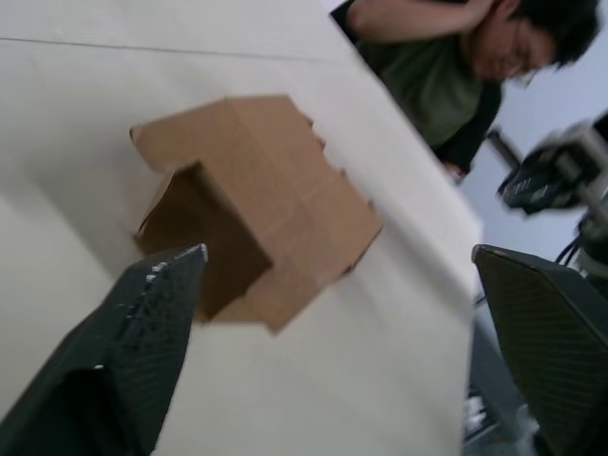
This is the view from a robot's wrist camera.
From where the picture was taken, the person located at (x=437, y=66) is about 90.5 centimeters away.
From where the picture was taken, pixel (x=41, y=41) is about 21.2 centimeters away.
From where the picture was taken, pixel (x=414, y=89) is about 92.5 centimeters away.
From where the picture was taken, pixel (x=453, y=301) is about 40.9 centimeters away.
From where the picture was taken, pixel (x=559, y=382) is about 6.7 centimeters away.
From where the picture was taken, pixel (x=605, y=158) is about 27.7 centimeters away.
